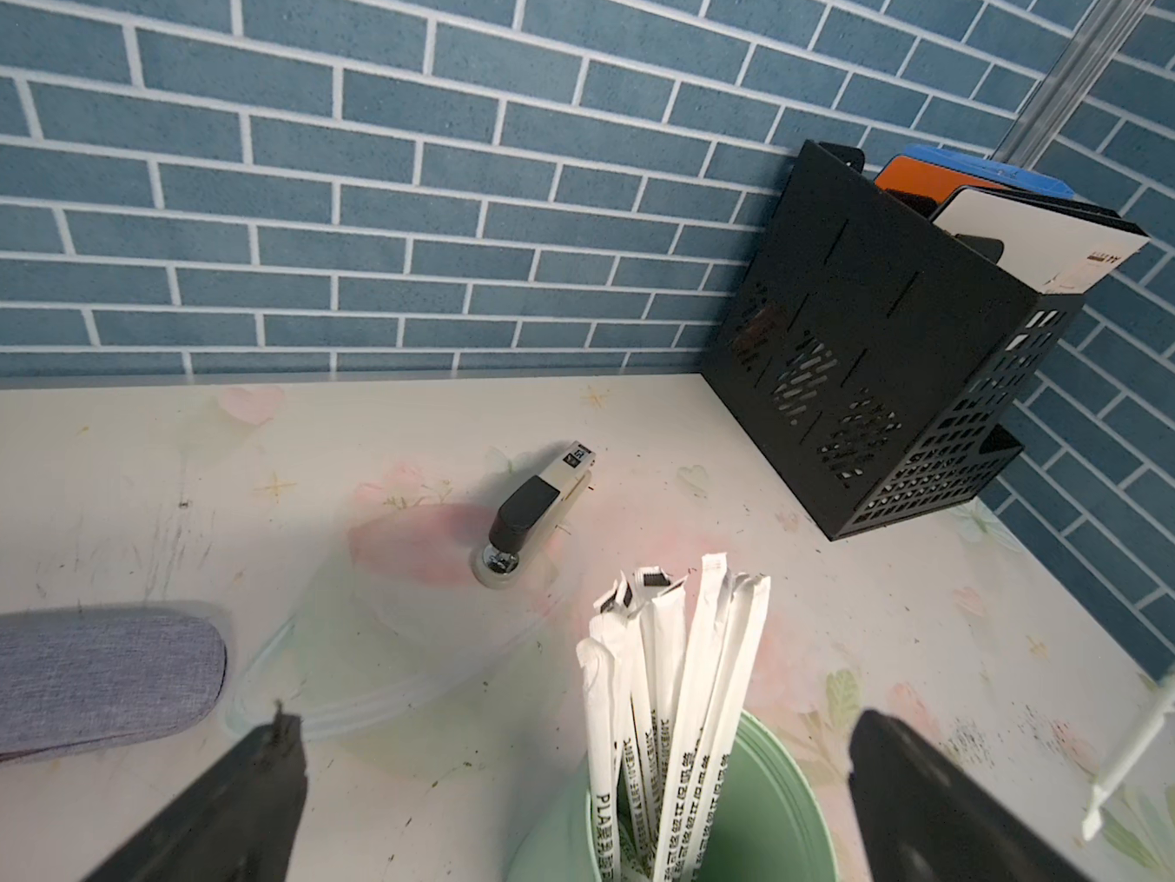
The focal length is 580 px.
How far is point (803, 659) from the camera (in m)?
0.479
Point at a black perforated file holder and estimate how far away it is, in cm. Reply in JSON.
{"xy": [887, 345], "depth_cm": 49.9}
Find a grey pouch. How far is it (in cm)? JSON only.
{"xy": [21, 679], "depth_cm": 30.1}
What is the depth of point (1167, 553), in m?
0.596
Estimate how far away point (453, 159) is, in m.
0.480
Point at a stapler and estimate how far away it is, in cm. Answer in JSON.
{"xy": [535, 513], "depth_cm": 42.9}
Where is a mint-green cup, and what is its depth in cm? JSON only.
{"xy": [769, 824], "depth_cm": 23.9}
